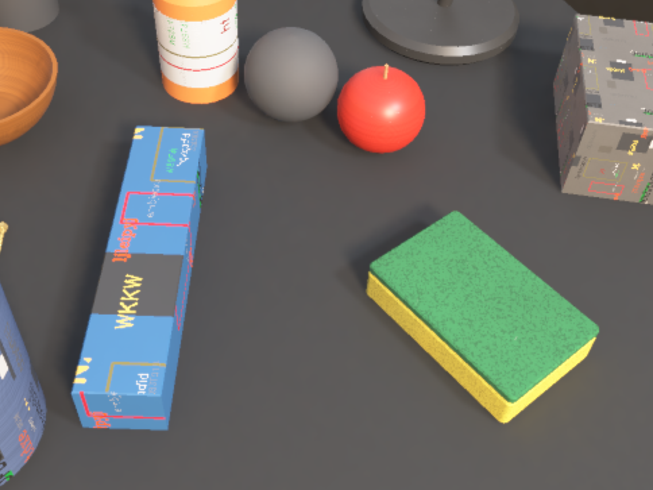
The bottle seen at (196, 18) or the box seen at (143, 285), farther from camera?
The bottle
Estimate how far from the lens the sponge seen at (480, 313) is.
Approx. 46.5 cm
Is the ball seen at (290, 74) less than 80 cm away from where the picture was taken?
Yes
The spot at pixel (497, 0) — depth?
Approx. 68.7 cm
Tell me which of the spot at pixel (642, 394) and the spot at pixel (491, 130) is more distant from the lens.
The spot at pixel (491, 130)
